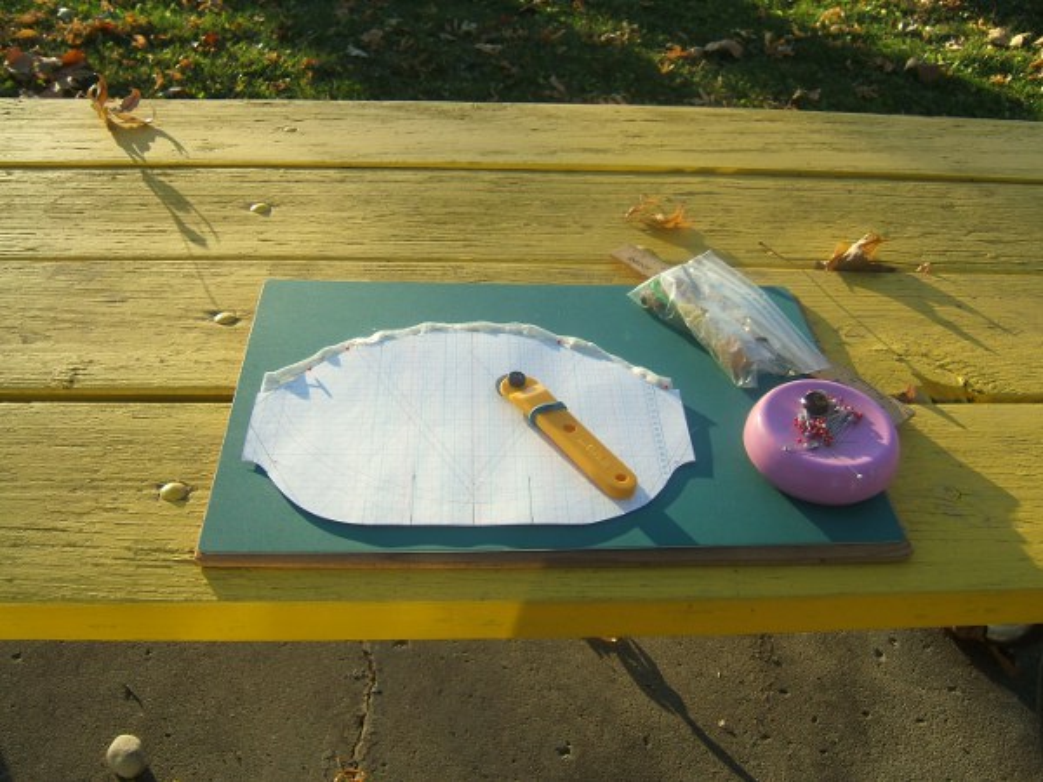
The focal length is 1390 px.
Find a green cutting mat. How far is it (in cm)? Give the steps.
Position in the image: (640, 536)
Edge pixels: (233, 410), (885, 499)
Apparent size = sqrt((885 - 233)**2 + (499 - 410)**2) = 658 px
Real size ~ 43.2 cm
Depth = focal length * real size / apparent size = 1390 * 43.2 / 658 = 91.3 cm
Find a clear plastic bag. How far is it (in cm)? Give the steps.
Position in the image: (730, 320)
Edge pixels: (656, 275), (816, 371)
Apparent size = sqrt((816 - 656)**2 + (371 - 275)**2) = 187 px
Real size ~ 14.0 cm
Depth = focal length * real size / apparent size = 1390 * 14.0 / 187 = 104.1 cm
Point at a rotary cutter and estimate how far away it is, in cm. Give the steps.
Position in the image: (569, 435)
Edge pixels: (503, 376), (631, 494)
Apparent size = sqrt((631 - 503)**2 + (494 - 376)**2) = 174 px
Real size ~ 11.8 cm
Depth = focal length * real size / apparent size = 1390 * 11.8 / 174 = 94.3 cm
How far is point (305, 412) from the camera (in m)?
0.96
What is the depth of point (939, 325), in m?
1.10
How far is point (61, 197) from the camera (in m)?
1.18
